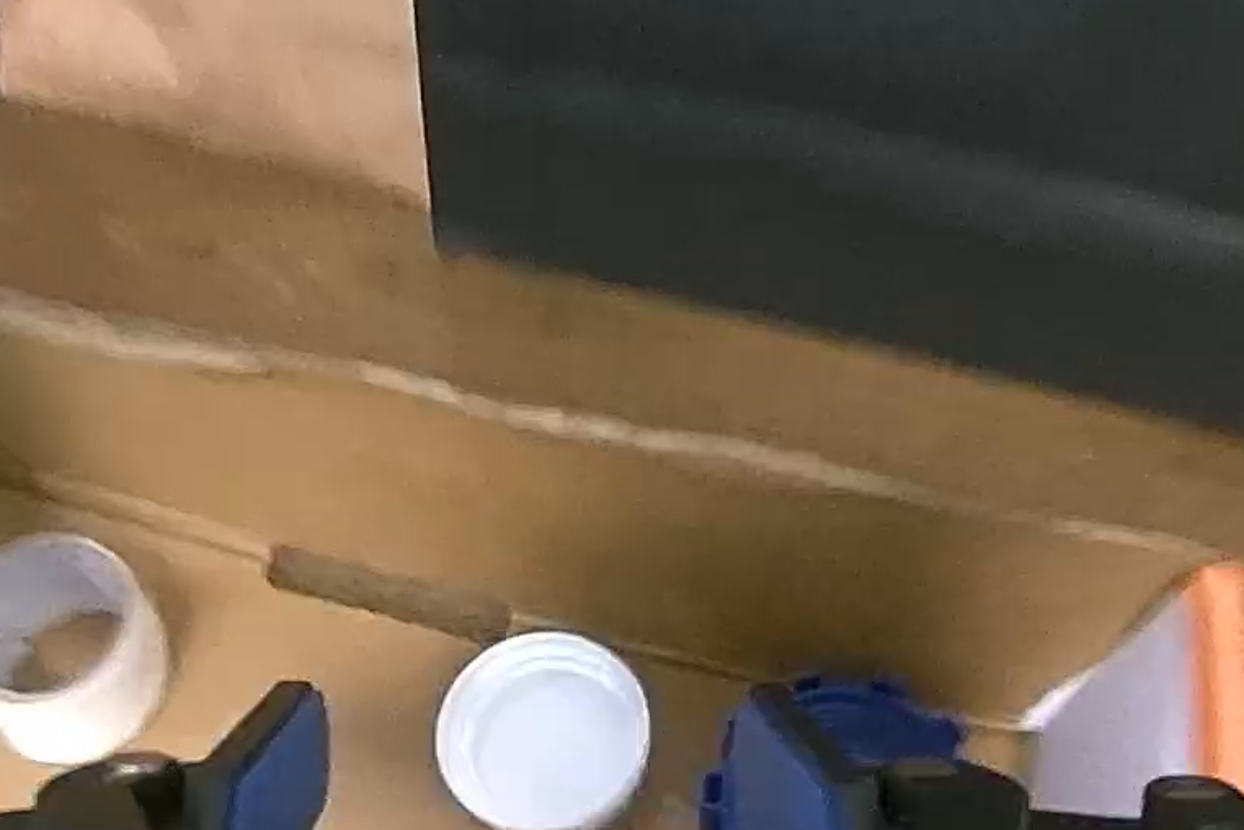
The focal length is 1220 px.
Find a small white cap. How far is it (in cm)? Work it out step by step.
Location: (546, 722)
Edges: (436, 736), (648, 736)
Size in pixels = 648 − 436 = 212 px
Actual size ≈ 4.1 cm
Distance = focal length × actual size / size in pixels = 1220 × 4.1 / 212 = 23.6 cm
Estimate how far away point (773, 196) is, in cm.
30.6
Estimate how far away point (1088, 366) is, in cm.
30.0
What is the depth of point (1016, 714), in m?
0.23
